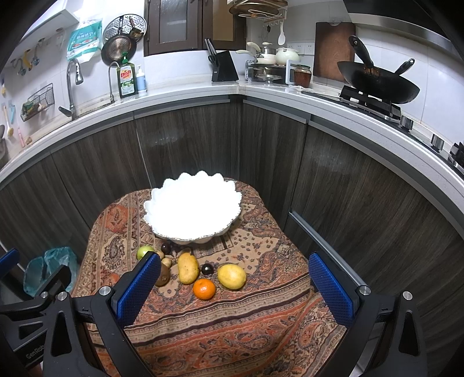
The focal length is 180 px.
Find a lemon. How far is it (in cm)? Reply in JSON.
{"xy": [231, 275], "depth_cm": 34.2}
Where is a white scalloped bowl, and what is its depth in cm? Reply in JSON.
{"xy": [192, 208], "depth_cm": 55.4}
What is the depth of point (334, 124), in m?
0.356
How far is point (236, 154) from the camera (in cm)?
85.7
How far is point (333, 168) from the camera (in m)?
0.407
